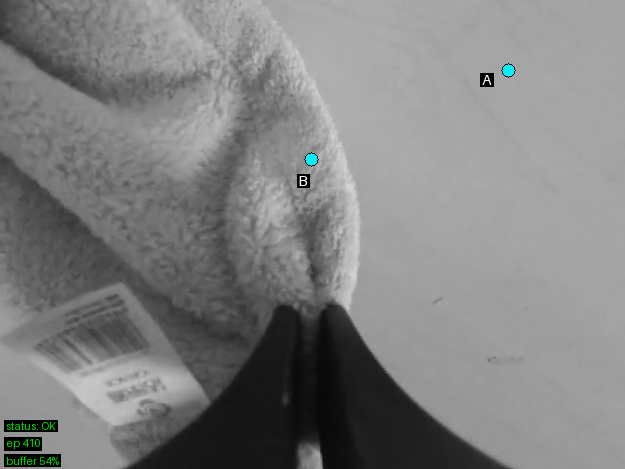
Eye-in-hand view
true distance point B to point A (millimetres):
59
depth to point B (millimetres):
124
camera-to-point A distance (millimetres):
132
